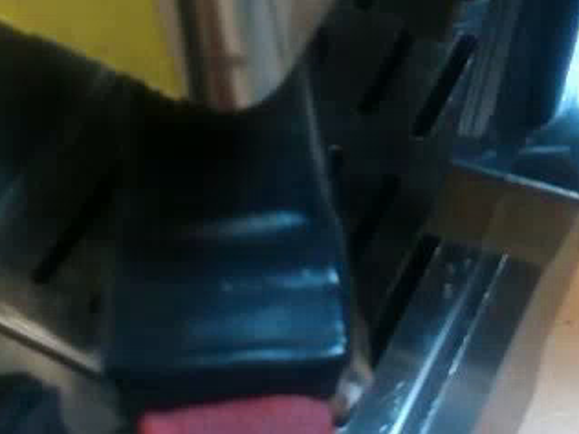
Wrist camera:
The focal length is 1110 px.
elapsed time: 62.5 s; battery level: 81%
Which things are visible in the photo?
A glossy black part, dark slotted panels, a silver metal rail, and a red object.

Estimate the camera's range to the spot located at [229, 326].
roughly 4.0 inches

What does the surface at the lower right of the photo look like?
A light brown or tan surface.

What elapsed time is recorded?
The recorded elapsed time is 62.5 s.

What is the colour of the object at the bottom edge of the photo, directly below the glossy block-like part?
Red or pinkish red.

